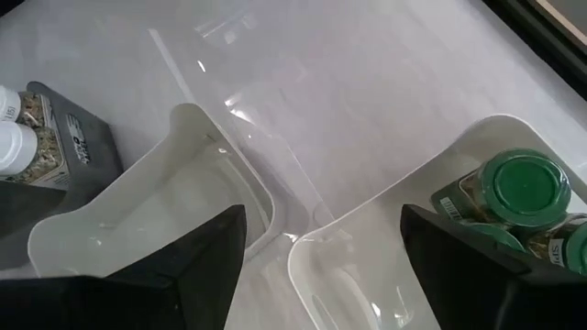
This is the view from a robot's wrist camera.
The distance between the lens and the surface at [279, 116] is 32.6 cm.
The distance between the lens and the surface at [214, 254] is 7.5 cm.
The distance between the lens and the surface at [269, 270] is 29.1 cm.
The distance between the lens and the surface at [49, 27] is 42.3 cm.
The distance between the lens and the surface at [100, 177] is 30.0 cm.
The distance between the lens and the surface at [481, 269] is 6.6 cm.
